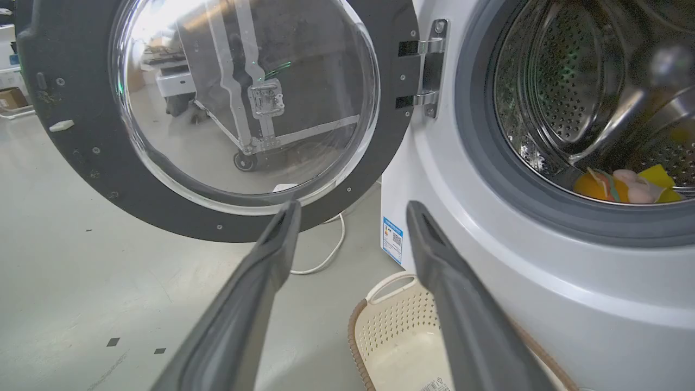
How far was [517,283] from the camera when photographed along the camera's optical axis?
1.258 ft

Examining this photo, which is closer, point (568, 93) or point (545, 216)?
point (545, 216)

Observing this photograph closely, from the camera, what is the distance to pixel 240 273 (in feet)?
0.25

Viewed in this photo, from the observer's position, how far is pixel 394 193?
0.57m

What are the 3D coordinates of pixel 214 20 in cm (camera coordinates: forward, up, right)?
(25.5, 17.1, -12.9)

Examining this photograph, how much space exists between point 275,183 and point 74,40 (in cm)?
24.1

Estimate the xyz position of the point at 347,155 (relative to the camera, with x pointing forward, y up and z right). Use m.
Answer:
(0.340, 0.050, 0.002)

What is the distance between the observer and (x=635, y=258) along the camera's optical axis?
0.873 ft

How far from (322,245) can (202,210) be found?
44.4 cm

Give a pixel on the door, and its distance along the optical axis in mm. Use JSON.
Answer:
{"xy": [65, 135], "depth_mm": 270}

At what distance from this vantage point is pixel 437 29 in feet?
1.23

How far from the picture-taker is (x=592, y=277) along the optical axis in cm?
30.7

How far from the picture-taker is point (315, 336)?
55.0 centimetres

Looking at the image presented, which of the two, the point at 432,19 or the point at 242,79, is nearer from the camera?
the point at 242,79

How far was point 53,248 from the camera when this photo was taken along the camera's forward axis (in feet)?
2.68

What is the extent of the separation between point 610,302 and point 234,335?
417mm

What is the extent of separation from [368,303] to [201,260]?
0.54 meters

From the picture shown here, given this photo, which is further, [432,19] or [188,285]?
[188,285]
